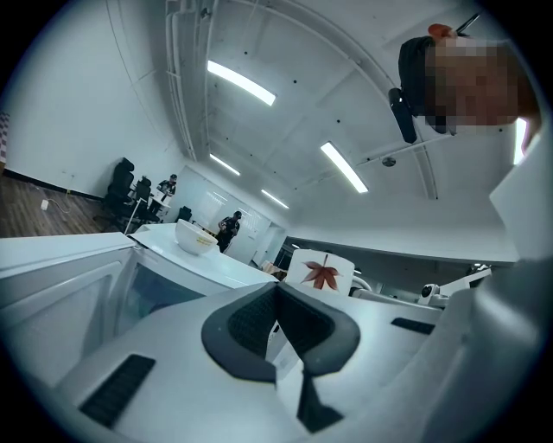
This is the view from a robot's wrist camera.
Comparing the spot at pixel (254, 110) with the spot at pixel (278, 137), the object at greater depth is the spot at pixel (278, 137).
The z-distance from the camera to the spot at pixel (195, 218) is four hundred thirty-four centimetres.
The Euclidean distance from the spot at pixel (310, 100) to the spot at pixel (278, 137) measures one hundred twenty-seven centimetres.
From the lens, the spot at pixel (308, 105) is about one hundred eighty-eight centimetres away.
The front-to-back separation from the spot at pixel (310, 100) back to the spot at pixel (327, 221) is two hundred nine centimetres.
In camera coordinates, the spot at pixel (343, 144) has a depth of two hundred twenty-six centimetres.
